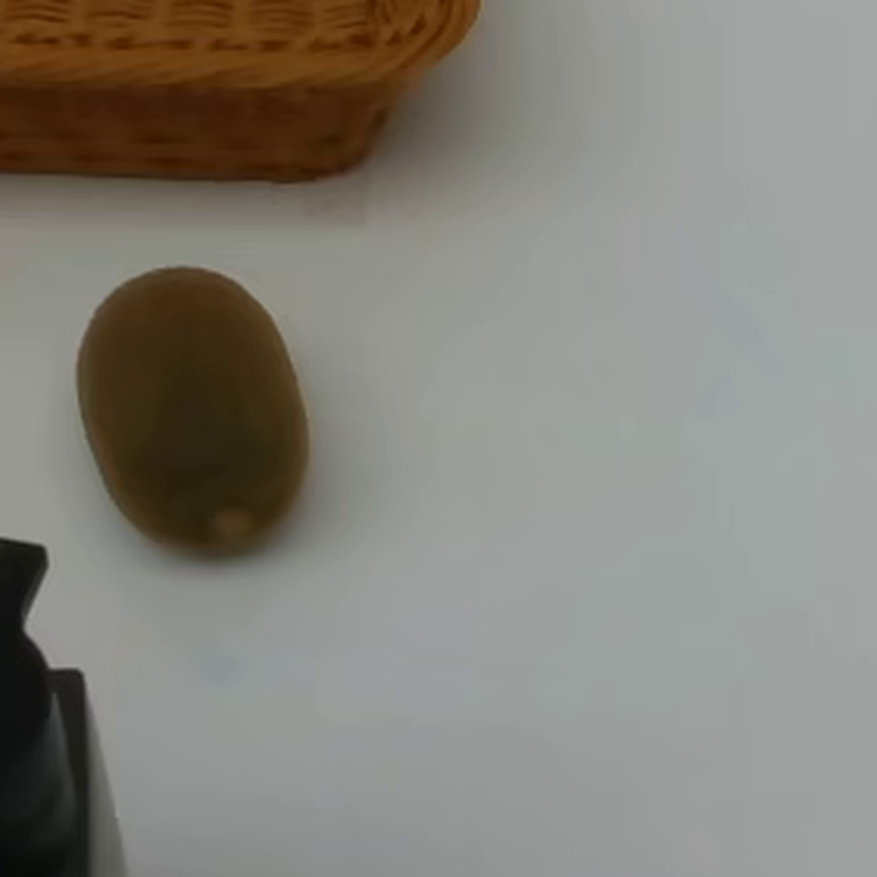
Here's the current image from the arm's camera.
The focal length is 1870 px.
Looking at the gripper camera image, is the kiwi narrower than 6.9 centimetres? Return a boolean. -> true
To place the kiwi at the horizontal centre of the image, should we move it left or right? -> right
